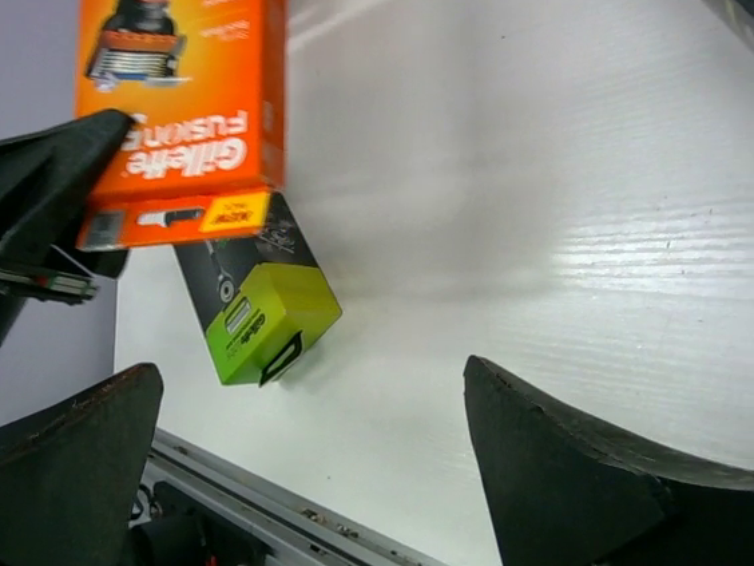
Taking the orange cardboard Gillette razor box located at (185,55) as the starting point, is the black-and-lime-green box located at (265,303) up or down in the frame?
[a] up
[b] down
b
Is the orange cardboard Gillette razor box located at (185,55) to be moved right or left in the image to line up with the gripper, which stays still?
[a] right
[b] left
a
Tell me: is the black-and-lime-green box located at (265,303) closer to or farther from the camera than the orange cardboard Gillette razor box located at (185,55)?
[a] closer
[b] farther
b
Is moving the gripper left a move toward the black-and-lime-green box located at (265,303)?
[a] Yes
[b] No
a
